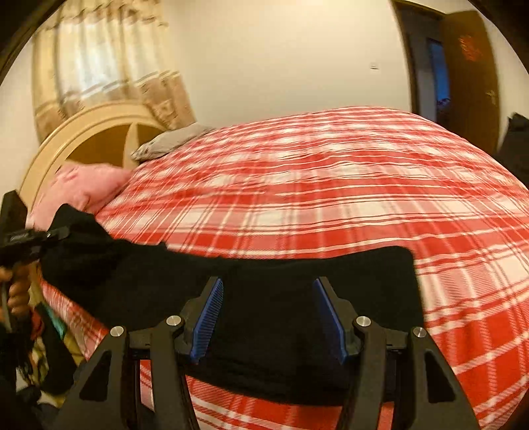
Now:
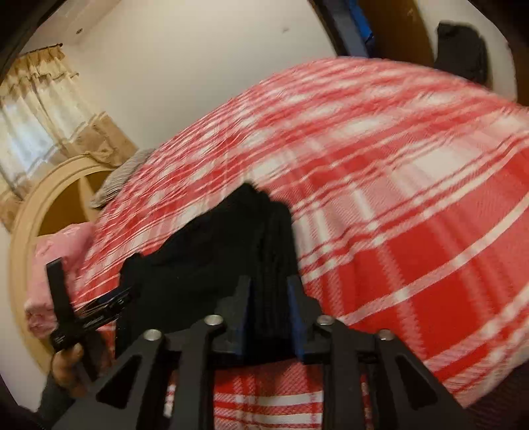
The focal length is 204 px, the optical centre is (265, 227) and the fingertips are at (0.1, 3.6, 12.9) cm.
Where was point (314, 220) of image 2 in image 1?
[433, 283]
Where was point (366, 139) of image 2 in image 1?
[463, 224]
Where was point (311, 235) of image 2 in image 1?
[432, 295]
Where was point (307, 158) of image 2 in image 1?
[415, 218]
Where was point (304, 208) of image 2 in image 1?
[422, 268]
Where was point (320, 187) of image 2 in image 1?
[434, 255]
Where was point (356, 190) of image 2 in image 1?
[463, 269]
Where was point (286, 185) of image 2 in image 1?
[400, 238]
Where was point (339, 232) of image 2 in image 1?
[454, 301]
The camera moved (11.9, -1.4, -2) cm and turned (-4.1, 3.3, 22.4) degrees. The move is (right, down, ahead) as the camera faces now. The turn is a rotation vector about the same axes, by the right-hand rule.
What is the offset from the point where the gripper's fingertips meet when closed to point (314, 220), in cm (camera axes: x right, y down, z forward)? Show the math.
Same point in image 1: (433, 283)
Lens distortion: too large to triangulate
Depth ≈ 17.0 cm
Right of the camera = (x - centre x) · depth / focal length = (314 - 265) · 17.0 / 204 = 4.1 cm
Down from the camera = (y - centre y) · depth / focal length = (220 - 227) · 17.0 / 204 = -0.6 cm
Offset = (right, down, depth) - fingertips = (4.1, -0.6, 17.0) - (0.1, 3.6, 12.9) = (4.0, -4.2, 4.1) cm
Between the fingers? no
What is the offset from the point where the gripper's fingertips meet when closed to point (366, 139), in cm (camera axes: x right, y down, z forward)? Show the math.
Same point in image 1: (463, 224)
Lens distortion: too large to triangulate
Depth ≈ 21.6 cm
Right of the camera ≈ 12.6 cm
Down from the camera ≈ -11.0 cm
Offset = (right, down, depth) - fingertips = (12.6, -11.0, 21.6) - (0.1, 3.6, 12.9) = (12.5, -14.6, 8.7) cm
Between the fingers? no
